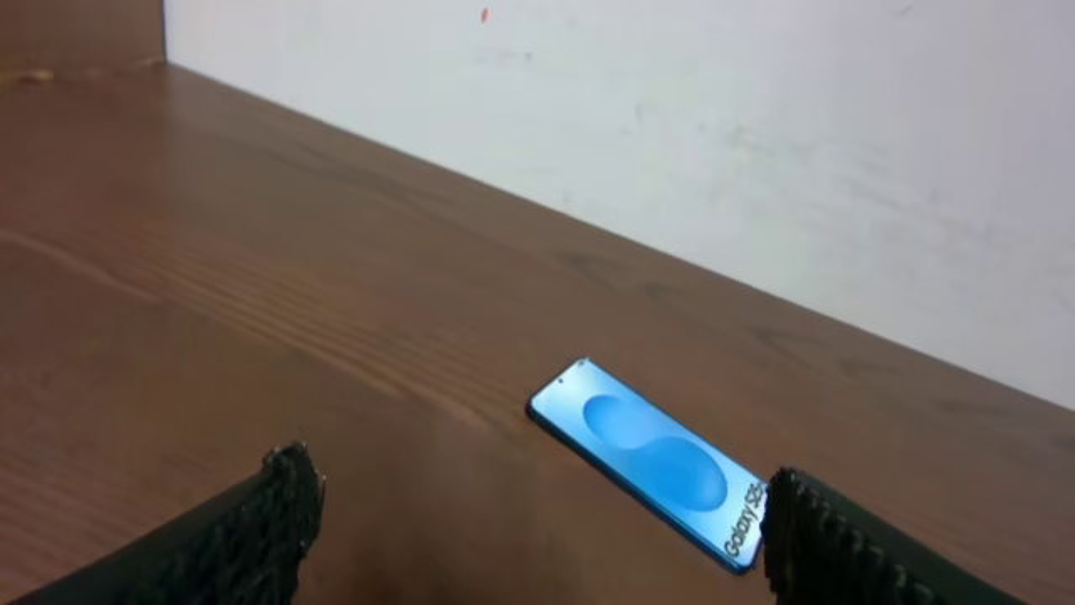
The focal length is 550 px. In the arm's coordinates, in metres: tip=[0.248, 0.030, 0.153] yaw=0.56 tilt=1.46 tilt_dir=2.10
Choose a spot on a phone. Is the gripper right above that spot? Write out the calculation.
Phone: pixel (654, 457)
Going straight down, the gripper lands: below the picture
Offset right in the picture ≈ 0.124 m
Offset up in the picture ≈ 0.171 m
Picture right, in the arm's axes = (cos(yaw), sin(yaw)) = (cos(0.56), sin(0.56)) = (0.847, 0.531)
Picture up, in the arm's axes = (-sin(yaw), cos(yaw)) = (-0.531, 0.847)
Move = offset right × picture right + offset up × picture up = 0.124 × (0.847, 0.531) + 0.171 × (-0.531, 0.847) = (0.014, 0.211) m
Goal = tip + move = (0.248, 0.030) + (0.014, 0.211) = (0.262, 0.241) m
Distance to move = √(0.014² + 0.211²) = 0.211 m
Lined up (within 0.02 m)? 0.211 ≥ 0.02, so no
